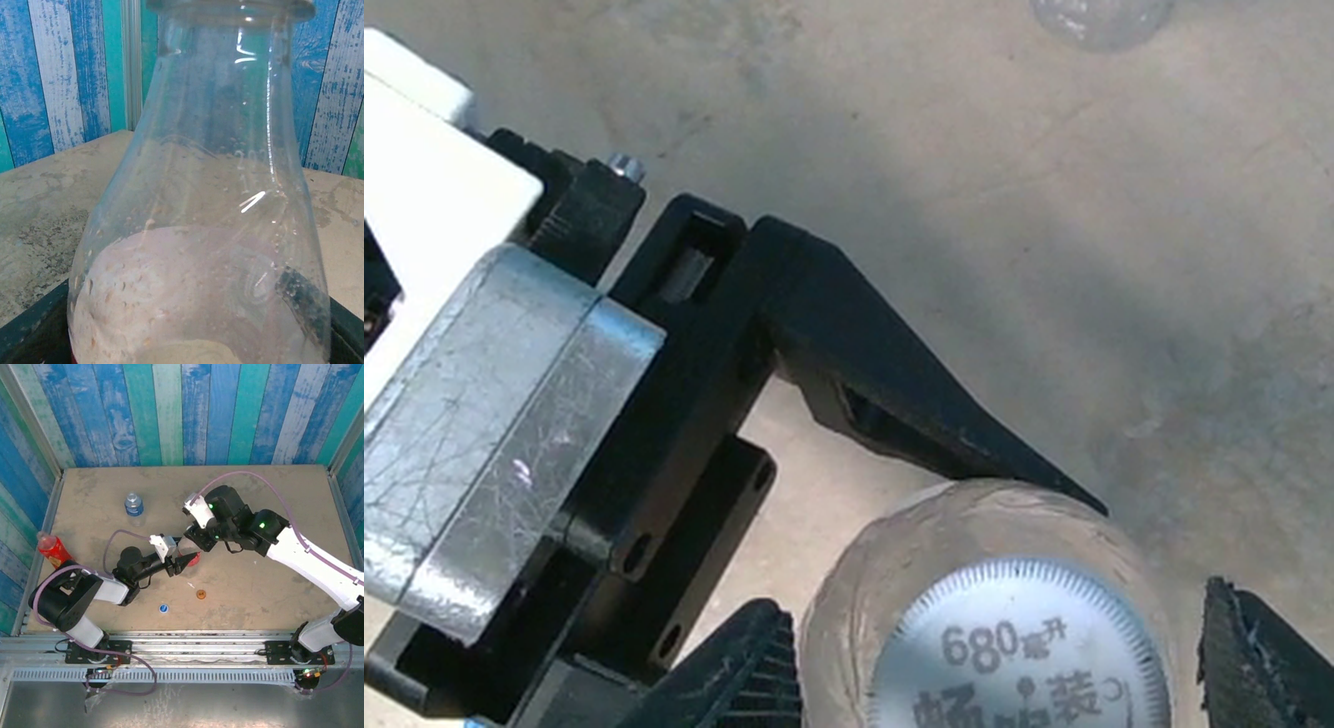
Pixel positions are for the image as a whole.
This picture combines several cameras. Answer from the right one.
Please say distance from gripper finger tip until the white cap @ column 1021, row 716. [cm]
0.8 cm
